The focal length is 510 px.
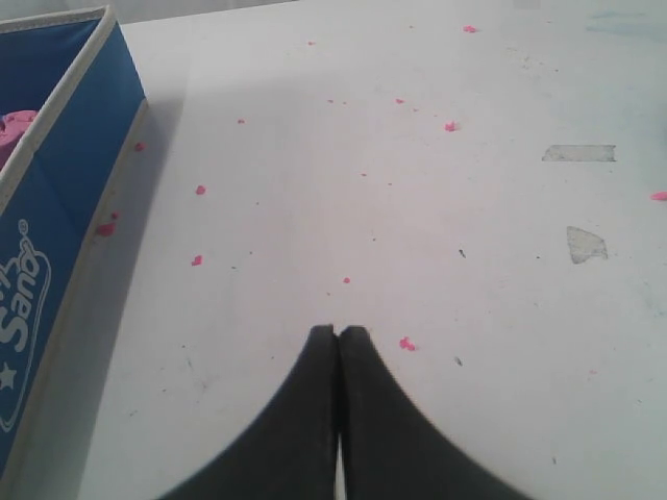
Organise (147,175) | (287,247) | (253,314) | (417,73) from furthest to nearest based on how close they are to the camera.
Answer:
(417,73) → (147,175) → (287,247) → (253,314)

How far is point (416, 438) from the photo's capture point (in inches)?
2.87

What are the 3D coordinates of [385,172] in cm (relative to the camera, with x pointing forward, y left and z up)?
(38.5, -4.0, 4.2)

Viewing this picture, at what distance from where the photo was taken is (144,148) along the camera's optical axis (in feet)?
1.443

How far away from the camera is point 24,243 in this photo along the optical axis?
27.3 centimetres

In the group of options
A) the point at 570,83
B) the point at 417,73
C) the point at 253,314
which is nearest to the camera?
the point at 253,314

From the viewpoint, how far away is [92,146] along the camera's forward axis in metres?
0.370

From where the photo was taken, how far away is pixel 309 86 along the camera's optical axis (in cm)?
49.1

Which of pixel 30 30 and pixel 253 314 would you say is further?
pixel 30 30

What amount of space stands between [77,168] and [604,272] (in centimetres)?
33.7

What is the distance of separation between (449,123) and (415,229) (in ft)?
0.428

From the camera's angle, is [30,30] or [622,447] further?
[30,30]

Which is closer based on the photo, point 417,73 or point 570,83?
point 570,83

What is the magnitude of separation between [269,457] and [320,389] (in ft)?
0.068

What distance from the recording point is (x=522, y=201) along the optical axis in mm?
349

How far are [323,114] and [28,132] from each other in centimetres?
23.5

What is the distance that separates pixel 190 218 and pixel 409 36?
32.2 centimetres

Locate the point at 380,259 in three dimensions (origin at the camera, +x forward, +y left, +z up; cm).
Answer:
(32.2, -3.0, -2.0)

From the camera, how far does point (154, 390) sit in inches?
10.73

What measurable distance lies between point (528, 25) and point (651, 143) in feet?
0.721

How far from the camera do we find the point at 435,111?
43.9 cm

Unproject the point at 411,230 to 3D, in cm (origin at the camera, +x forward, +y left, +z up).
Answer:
(33.8, -5.2, -0.2)

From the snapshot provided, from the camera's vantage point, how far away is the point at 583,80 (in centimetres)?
45.4
